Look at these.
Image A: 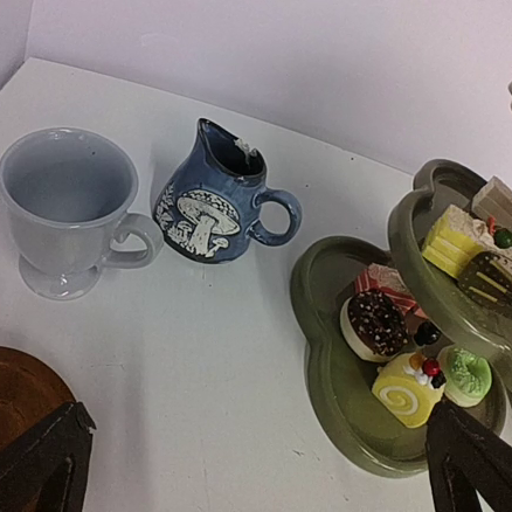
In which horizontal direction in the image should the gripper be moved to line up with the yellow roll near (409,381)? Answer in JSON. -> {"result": "right"}
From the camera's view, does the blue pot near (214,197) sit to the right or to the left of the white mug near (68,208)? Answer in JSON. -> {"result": "right"}
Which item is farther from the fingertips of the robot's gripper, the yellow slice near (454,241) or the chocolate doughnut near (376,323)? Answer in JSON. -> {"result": "chocolate doughnut"}
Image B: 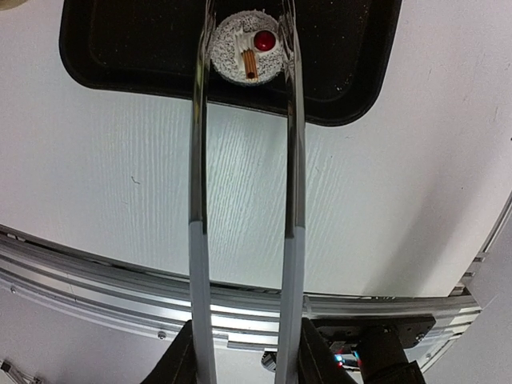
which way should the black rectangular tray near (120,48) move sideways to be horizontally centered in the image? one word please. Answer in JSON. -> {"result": "right"}
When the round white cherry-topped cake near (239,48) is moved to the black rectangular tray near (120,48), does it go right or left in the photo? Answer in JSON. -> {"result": "left"}
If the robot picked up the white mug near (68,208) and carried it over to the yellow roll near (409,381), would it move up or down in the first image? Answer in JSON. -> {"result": "down"}
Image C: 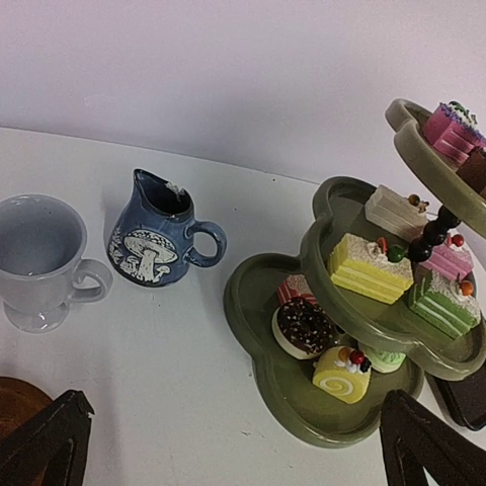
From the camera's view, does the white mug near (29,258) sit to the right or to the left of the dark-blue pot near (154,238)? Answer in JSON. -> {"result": "left"}
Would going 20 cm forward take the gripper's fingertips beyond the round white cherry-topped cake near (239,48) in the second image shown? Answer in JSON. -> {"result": true}
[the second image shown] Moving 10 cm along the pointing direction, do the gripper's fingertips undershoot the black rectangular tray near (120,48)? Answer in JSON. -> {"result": true}
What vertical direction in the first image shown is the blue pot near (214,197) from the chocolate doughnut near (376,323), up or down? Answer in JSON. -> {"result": "up"}
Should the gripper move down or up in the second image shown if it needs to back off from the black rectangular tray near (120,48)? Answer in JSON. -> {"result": "down"}
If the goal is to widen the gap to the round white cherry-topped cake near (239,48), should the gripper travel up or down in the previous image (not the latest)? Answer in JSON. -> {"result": "down"}
